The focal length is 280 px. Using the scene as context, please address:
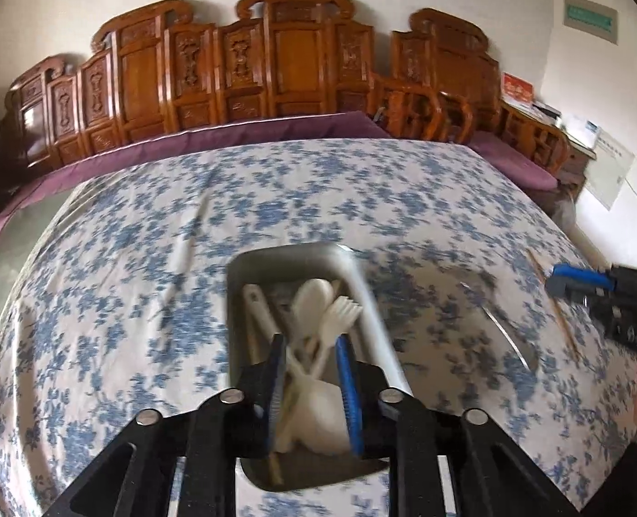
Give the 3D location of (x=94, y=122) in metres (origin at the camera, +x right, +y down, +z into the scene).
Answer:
(-1.051, -0.667, 0.895)

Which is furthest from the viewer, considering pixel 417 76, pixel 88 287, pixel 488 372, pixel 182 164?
pixel 417 76

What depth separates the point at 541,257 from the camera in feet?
1.209

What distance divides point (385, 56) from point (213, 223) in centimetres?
126.8

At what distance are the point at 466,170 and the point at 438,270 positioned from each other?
37.9 cm

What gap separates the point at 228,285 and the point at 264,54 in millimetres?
1173

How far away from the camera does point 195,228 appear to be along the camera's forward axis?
1.225 feet

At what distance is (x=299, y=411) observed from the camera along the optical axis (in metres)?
0.190

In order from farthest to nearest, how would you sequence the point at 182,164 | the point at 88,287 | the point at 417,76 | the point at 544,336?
the point at 417,76 → the point at 182,164 → the point at 88,287 → the point at 544,336

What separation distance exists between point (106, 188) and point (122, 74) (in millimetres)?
888

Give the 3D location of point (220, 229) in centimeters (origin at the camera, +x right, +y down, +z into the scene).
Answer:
(-13.6, -4.1, 37.3)

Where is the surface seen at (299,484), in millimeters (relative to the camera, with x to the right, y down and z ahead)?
(-13, 171, 162)

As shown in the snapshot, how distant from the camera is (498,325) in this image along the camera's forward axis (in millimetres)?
274

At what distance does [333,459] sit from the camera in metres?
0.180

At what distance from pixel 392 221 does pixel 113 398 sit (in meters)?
0.417

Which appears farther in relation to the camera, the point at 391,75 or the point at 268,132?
the point at 391,75

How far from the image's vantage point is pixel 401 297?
11.88 inches

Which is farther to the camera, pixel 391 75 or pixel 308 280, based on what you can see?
pixel 391 75

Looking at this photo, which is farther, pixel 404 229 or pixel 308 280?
pixel 404 229

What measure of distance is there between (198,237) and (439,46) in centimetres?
148.5

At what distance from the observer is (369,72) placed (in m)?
1.080

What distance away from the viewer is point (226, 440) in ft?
0.197

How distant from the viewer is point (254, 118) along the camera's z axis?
111.4cm
